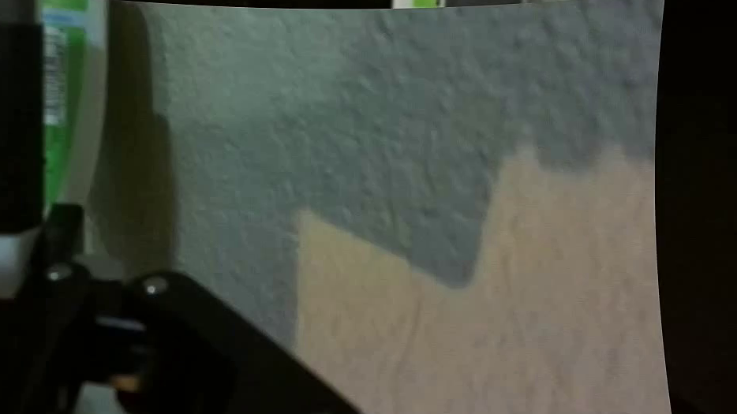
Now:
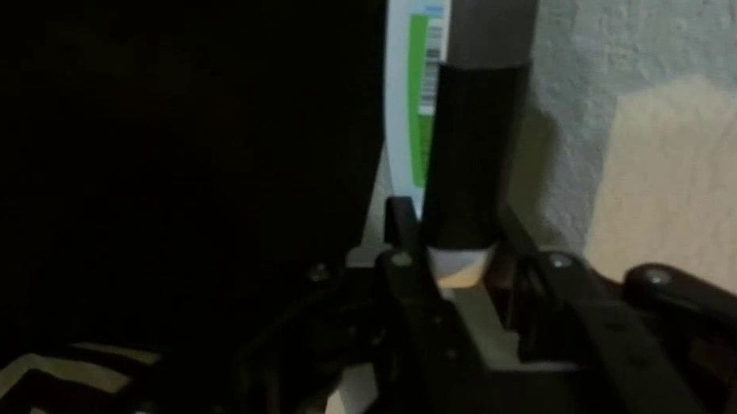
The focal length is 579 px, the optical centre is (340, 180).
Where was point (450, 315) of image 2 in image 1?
on the gripper
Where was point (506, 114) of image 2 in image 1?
moved
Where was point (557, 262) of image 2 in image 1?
on the gripper
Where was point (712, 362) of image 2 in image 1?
on the gripper
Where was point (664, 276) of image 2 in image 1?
on the gripper
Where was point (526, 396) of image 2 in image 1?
on the gripper
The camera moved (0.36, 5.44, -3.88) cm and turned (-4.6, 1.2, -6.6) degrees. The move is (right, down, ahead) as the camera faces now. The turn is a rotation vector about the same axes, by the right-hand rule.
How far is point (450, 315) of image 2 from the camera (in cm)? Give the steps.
In image 1: it moves with the camera, so can't triangulate
Depth by eye ≈ 10.1 cm
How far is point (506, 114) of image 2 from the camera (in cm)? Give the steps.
In image 1: it moved, so can't triangulate
Depth by eye ≈ 12.8 cm
